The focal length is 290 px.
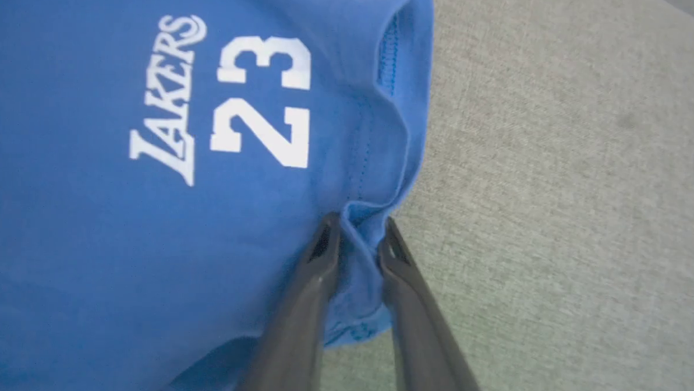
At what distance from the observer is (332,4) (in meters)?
0.10

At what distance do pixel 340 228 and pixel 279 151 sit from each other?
34mm

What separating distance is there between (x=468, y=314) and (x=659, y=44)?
0.16 metres

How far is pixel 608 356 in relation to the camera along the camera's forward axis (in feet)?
0.33

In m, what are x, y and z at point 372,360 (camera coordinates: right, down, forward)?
(0.008, 0.054, 0.093)

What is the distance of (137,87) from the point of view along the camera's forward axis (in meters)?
0.10

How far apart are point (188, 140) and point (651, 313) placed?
0.18 meters

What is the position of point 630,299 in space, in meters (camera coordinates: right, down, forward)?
(0.107, 0.039, 0.105)

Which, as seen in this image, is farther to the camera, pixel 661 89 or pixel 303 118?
pixel 661 89

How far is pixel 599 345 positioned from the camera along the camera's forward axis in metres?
0.10

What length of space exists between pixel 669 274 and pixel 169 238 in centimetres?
18.7

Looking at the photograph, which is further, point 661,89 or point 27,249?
point 661,89

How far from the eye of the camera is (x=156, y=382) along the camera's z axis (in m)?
0.09

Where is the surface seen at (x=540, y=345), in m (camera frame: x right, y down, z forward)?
(0.068, 0.053, 0.099)

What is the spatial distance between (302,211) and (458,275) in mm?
58

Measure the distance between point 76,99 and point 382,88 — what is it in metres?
0.10

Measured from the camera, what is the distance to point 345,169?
9.9cm

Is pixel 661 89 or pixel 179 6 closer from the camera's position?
pixel 179 6

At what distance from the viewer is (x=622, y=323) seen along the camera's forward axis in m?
0.10

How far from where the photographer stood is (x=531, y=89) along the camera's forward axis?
0.11 metres

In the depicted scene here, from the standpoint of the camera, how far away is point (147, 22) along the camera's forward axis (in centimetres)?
9.7
